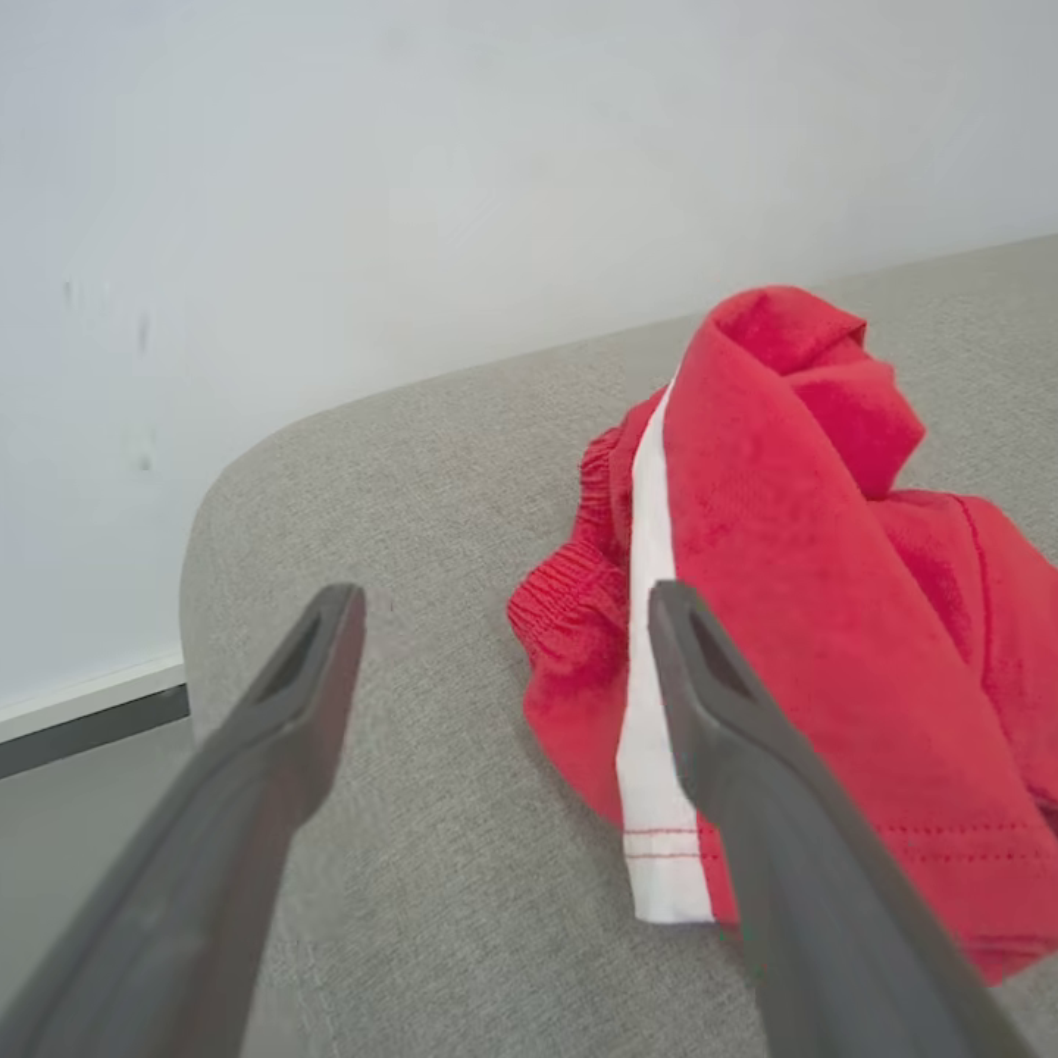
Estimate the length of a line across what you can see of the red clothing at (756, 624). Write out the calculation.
Actual size ≈ 16.6 cm
Endpoints: (589, 445), (1057, 947)
Apparent size = √((1057 - 589)² + (947 - 445)²) = 686 px
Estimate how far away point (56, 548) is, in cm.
50.8
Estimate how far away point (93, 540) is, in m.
0.515
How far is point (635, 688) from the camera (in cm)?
15.8
